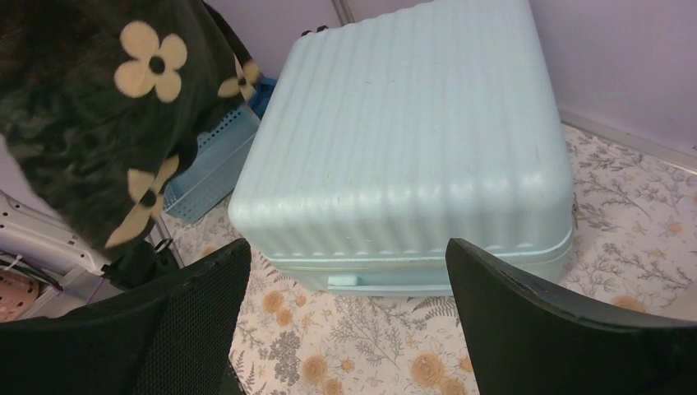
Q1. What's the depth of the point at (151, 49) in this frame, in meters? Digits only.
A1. 0.465

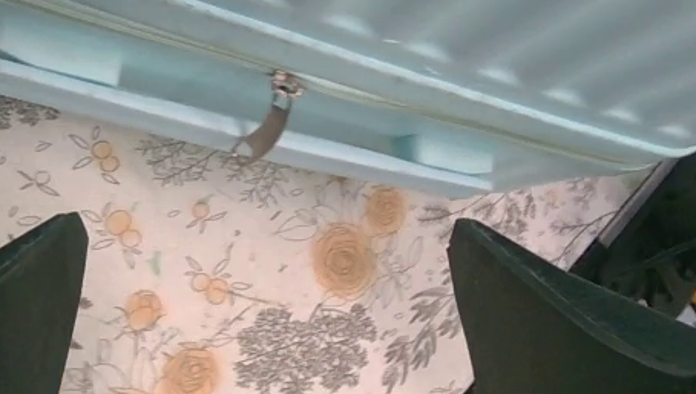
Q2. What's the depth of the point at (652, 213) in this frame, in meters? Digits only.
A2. 0.506

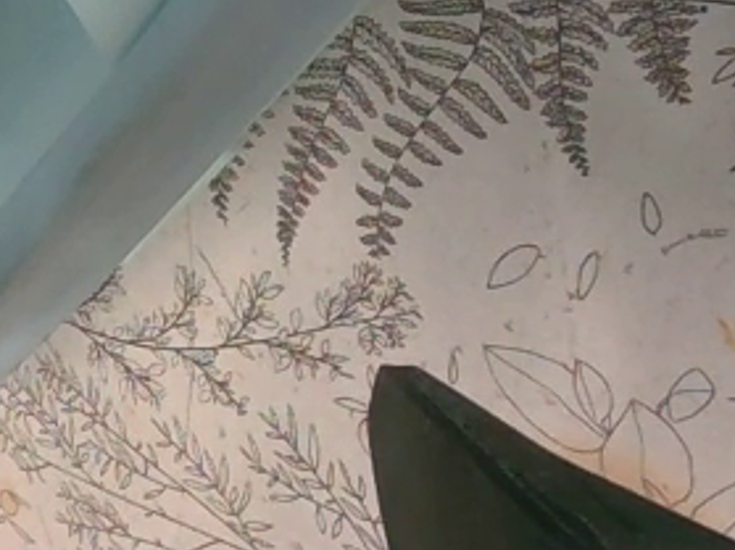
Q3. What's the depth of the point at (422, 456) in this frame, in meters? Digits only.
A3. 0.128

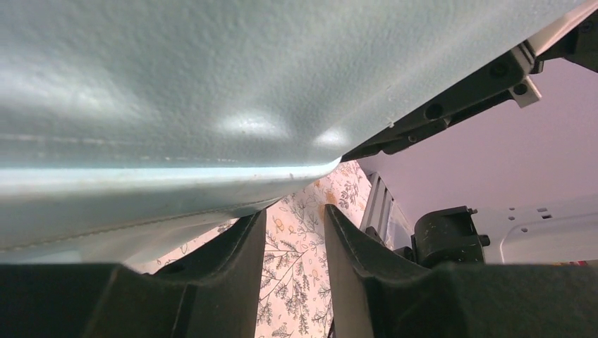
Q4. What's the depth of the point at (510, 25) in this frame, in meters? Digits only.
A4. 0.069

